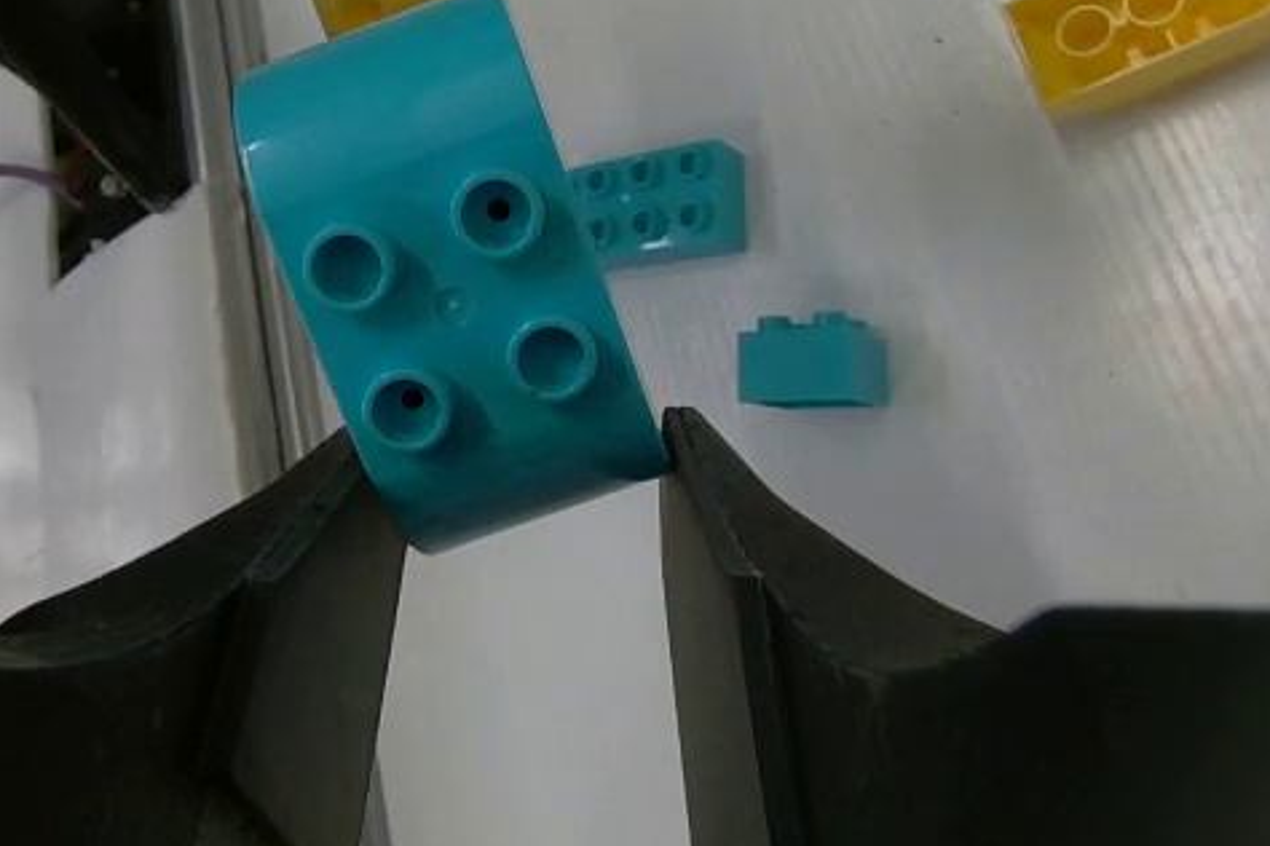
> Which word wrongly describes where the teal rounded plastic brick at (419, 212) is relative to the small teal brick at (668, 204), right or left?
right
> If I put my fingers on the left side of the teal rounded plastic brick at (419, 212), from the camera's view, are they between the teal rounded plastic brick at (419, 212) and the small teal brick at (668, 204)?
no
